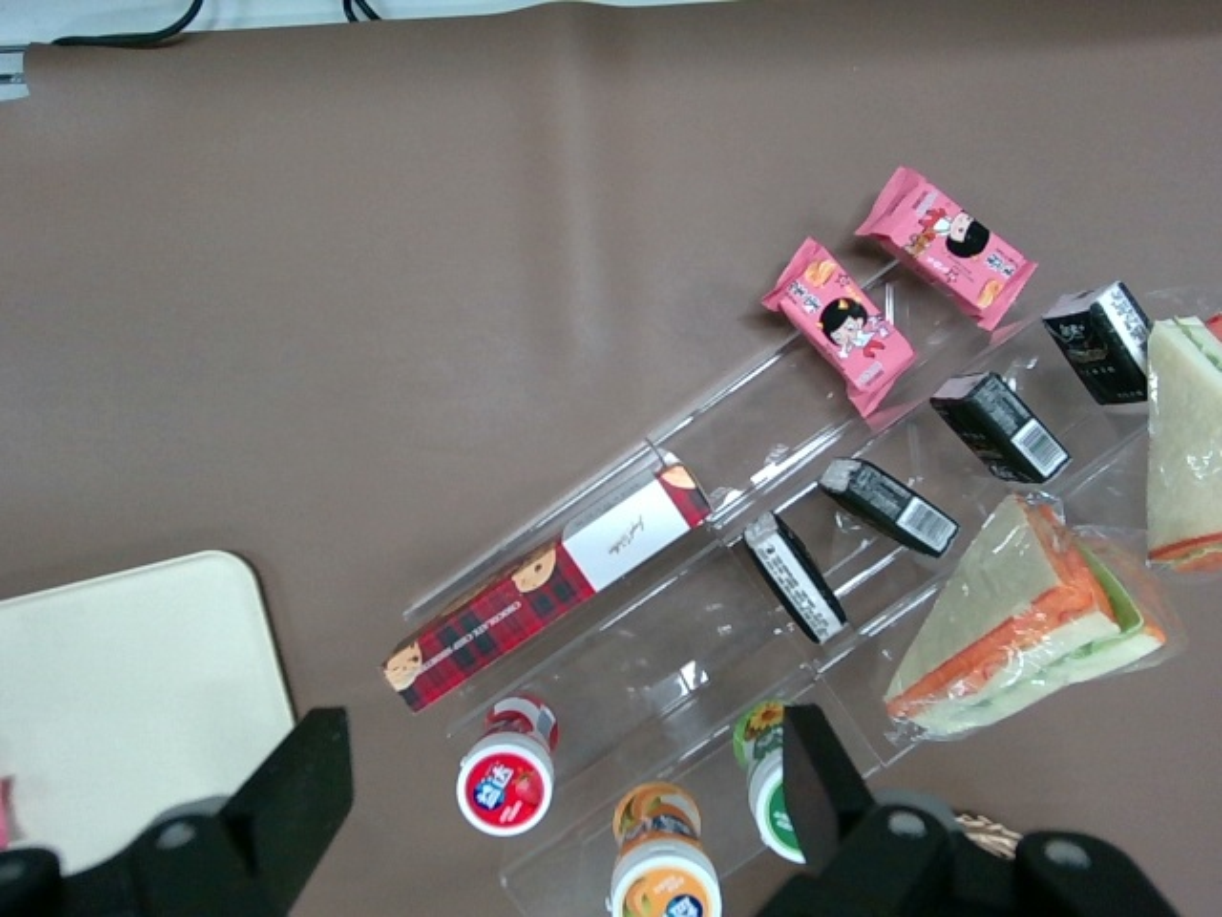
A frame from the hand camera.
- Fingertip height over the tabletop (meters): 0.428
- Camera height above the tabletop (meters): 0.581
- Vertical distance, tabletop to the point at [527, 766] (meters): 0.170
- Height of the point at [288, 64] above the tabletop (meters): 0.000
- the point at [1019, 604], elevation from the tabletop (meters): 0.226
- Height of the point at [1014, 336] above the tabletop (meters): 0.023
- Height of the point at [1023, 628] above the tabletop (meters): 0.229
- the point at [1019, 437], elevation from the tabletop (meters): 0.143
